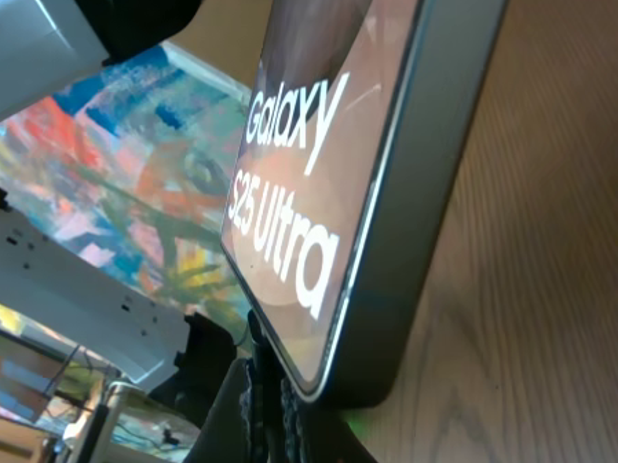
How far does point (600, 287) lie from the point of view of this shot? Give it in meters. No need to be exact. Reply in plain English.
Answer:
Along the camera's viewing axis, point (600, 287) is 0.28 meters out.
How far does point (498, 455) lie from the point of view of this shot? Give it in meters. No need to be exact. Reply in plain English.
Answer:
Along the camera's viewing axis, point (498, 455) is 0.29 meters out.
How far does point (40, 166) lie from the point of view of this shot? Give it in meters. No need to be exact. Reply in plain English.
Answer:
Along the camera's viewing axis, point (40, 166) is 1.03 meters out.
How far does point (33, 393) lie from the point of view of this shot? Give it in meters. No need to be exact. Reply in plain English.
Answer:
Along the camera's viewing axis, point (33, 393) is 1.79 meters out.
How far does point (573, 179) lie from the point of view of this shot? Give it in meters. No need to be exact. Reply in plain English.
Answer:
Along the camera's viewing axis, point (573, 179) is 0.33 meters out.
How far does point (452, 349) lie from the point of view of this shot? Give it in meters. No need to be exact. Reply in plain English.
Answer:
Along the camera's viewing axis, point (452, 349) is 0.36 meters out.
